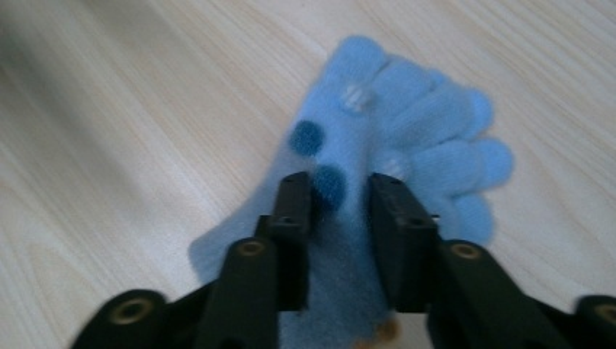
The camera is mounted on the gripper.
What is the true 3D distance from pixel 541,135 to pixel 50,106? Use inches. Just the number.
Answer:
9.1
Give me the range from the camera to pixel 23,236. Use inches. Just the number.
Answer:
5.7
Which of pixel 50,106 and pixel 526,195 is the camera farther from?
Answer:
pixel 50,106
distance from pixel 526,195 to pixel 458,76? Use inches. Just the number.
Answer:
2.3
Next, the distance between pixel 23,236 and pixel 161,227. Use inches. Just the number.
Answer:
2.6
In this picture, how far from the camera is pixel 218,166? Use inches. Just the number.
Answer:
5.7
